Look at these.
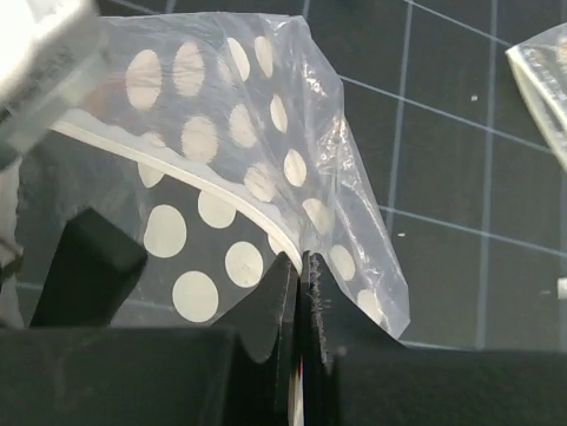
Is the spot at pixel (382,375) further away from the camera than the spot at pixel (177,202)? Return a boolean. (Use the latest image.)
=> false
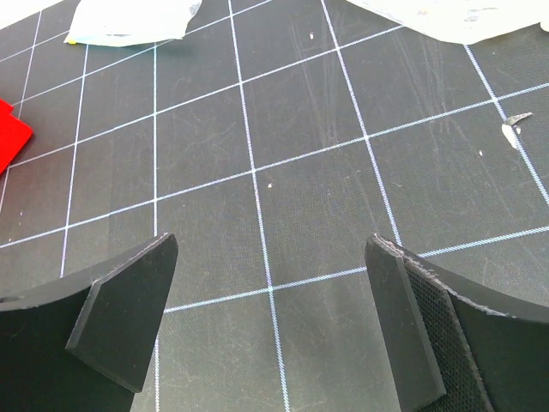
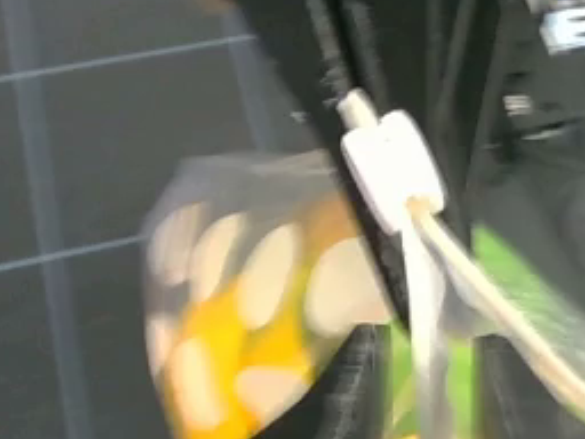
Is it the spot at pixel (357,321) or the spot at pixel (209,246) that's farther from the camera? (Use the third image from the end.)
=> spot at pixel (209,246)
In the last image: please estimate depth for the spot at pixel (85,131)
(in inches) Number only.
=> 18.6
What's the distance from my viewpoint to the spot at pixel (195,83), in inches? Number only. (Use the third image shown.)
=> 19.0
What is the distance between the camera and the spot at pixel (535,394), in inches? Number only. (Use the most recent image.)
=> 4.2
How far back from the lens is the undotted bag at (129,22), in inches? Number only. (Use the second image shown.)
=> 16.4
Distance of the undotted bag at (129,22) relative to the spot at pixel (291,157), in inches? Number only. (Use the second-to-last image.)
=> 11.6
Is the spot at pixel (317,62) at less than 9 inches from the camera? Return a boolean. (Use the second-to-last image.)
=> false
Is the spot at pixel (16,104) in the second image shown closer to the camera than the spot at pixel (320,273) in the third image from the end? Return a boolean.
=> false
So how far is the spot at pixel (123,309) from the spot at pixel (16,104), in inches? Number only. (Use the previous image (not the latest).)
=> 20.2
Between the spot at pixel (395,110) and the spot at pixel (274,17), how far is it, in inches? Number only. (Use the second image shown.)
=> 7.3
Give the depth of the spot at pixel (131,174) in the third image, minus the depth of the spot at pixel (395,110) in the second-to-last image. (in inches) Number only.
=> 6.7
